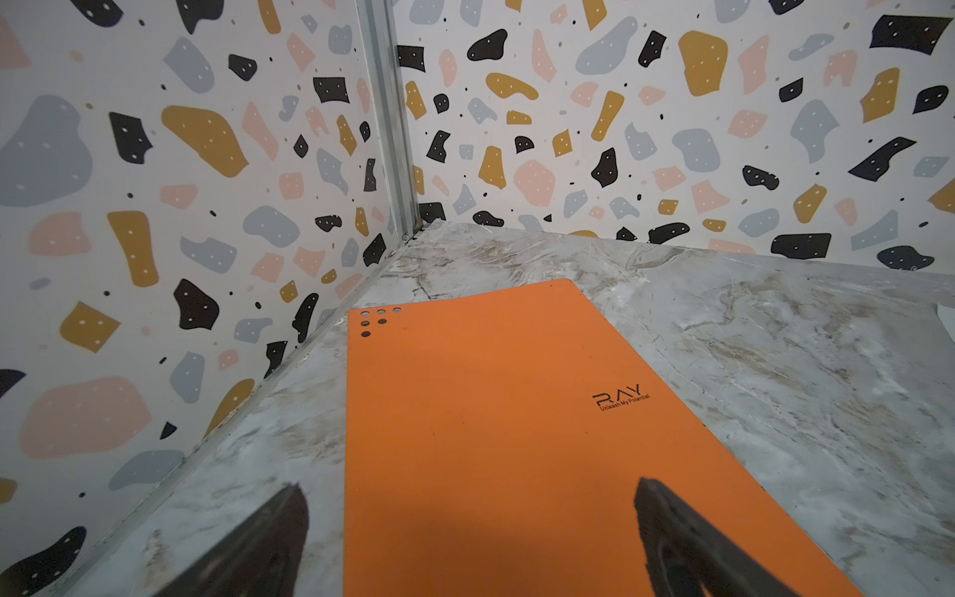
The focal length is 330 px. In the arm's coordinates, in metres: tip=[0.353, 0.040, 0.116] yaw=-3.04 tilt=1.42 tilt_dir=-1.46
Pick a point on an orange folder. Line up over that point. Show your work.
Orange folder: pixel (491, 412)
Where the gripper would land: below the picture
Error right in the picture ≈ 0.012 m
Error up in the picture ≈ 0.111 m
Picture right, in the arm's axes = (cos(yaw), sin(yaw)) = (cos(-3.04), sin(-3.04)) = (-0.995, -0.101)
Picture up, in the arm's axes = (-sin(yaw), cos(yaw)) = (0.101, -0.995)
Move = error right * picture right + error up * picture up = 0.012 * (-0.995, -0.101) + 0.111 * (0.101, -0.995) = (-0.001, -0.112) m
Goal = tip + move = (0.353, 0.040) + (-0.001, -0.112) = (0.352, -0.072) m
Length of the move = sqrt((-0.001)^2 + (-0.112)^2) = 0.112 m
Already lined up (within 0.02 m)? 0.112 >= 0.02, so no
